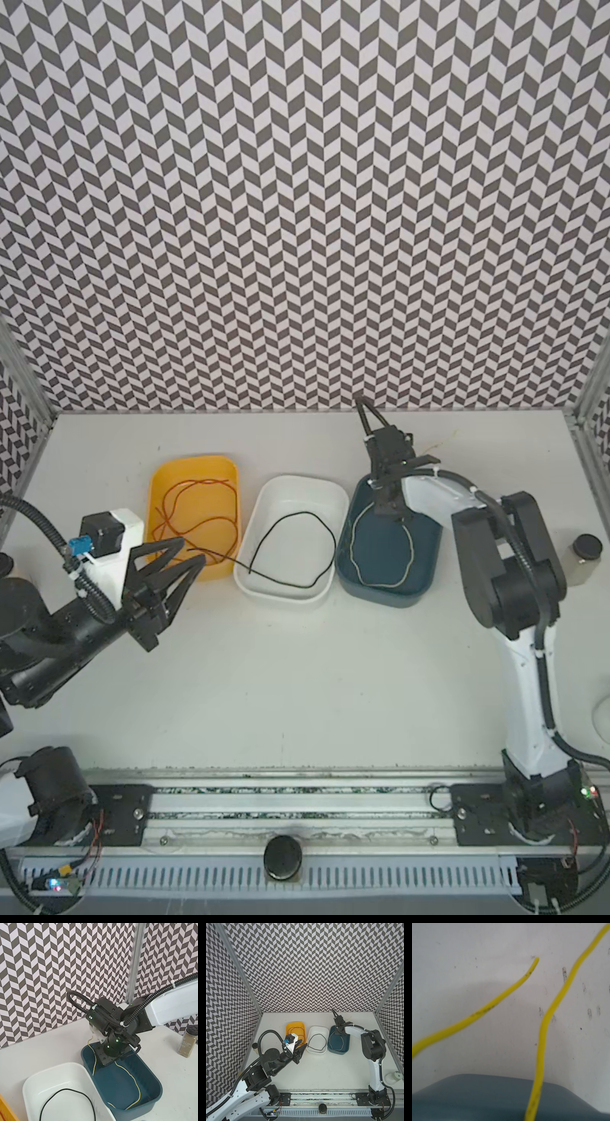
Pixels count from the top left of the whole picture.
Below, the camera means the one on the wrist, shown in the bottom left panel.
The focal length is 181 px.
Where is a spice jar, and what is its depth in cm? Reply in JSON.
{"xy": [187, 1042], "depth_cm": 66.2}
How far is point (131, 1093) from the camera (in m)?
0.548
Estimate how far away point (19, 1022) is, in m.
0.664
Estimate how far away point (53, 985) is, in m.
0.689
